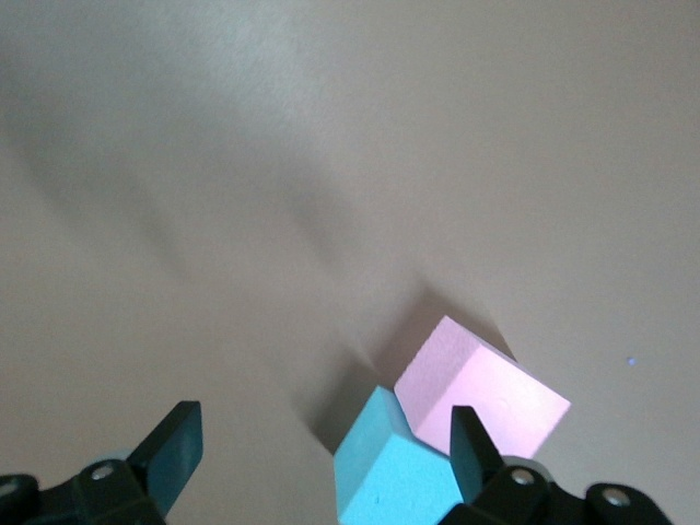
1. How far does the arm still need to advance before the fingertips are even with the pink block near <481, 399>?
(1) 56 mm
(2) 124 mm
(3) 272 mm
1
2. How far does the arm still need to advance before the fingertips are even with the light blue block near <399, 476>?
(1) 6 mm
(2) 25 mm
(3) 53 mm
(4) 12 mm
3
3. what's the in-plane offset to the light blue block near <399, 476> from the tool tip's line
(1) left by 35 mm, up by 53 mm
(2) right by 35 mm, down by 53 mm
(3) right by 35 mm, up by 53 mm
(4) left by 35 mm, down by 53 mm
2
4. Align with the pink block near <481, 399>: left or right?
(1) left
(2) right
2
